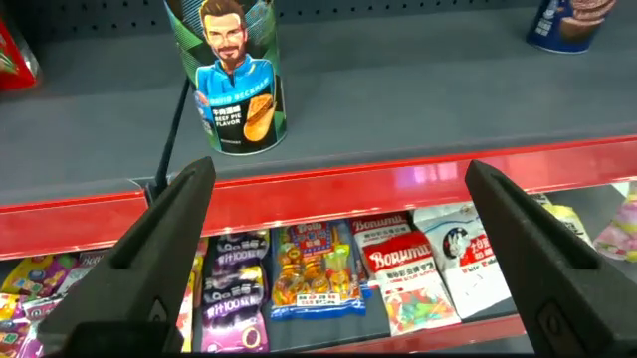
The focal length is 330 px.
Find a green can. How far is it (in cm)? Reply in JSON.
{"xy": [224, 29], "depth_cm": 18.7}
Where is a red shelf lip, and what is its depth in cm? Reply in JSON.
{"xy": [264, 202], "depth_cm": 24.0}
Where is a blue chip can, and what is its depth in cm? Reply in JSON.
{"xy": [569, 19], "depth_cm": 34.7}
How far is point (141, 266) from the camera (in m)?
0.08
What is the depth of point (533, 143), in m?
0.26
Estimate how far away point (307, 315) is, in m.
0.56
